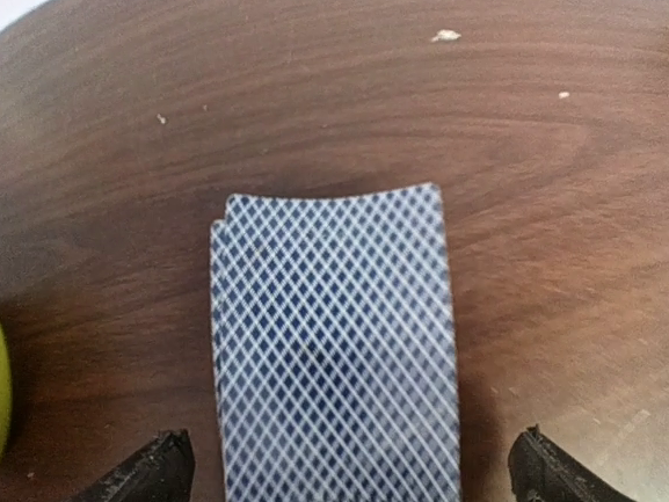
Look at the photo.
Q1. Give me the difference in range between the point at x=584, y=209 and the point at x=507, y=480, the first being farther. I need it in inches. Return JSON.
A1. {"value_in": 0.8}

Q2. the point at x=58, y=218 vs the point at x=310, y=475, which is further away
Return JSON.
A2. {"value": "point at x=58, y=218"}

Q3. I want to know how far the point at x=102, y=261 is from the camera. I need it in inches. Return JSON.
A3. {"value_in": 5.3}

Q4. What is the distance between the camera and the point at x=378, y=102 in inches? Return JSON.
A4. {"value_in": 5.5}

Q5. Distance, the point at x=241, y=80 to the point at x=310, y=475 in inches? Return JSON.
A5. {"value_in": 5.8}

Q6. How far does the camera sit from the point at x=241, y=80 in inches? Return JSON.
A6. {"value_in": 5.9}

